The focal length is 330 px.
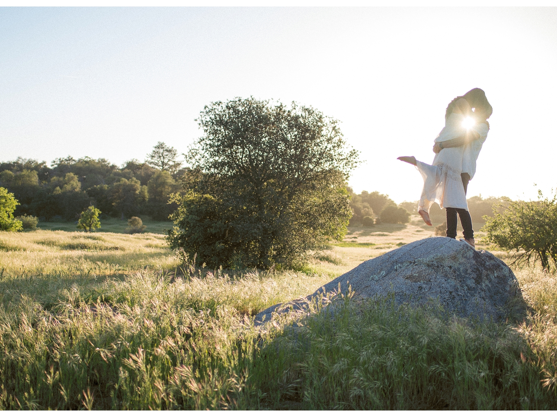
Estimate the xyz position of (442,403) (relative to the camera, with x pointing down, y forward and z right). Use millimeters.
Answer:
(1799, 3215, 1498)

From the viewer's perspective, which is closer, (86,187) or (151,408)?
(151,408)

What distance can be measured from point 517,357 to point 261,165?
1174 cm

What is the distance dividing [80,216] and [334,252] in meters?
46.8

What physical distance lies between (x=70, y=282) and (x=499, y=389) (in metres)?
7.83

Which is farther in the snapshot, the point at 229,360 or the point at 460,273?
the point at 460,273

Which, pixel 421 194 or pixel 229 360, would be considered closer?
pixel 229 360

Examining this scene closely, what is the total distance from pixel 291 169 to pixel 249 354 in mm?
11662

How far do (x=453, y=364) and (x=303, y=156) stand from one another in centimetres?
1177

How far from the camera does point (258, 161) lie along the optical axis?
46.8 feet

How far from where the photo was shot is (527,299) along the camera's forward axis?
5.34 m

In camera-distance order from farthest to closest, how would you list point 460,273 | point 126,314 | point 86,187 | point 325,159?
point 86,187, point 325,159, point 460,273, point 126,314

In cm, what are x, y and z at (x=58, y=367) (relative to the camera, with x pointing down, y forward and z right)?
(172, 343, -239)

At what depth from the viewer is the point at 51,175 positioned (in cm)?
7208

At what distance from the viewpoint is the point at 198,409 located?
268 centimetres

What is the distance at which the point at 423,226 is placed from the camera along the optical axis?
51.4 meters

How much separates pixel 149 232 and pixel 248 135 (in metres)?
39.1

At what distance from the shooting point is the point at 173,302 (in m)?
4.97

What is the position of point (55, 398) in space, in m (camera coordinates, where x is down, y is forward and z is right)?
(1.83, 3.03, -2.14)

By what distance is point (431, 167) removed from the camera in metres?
5.89

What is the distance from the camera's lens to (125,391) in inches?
116

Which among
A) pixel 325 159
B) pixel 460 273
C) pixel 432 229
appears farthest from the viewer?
pixel 432 229

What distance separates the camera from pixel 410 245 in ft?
20.5
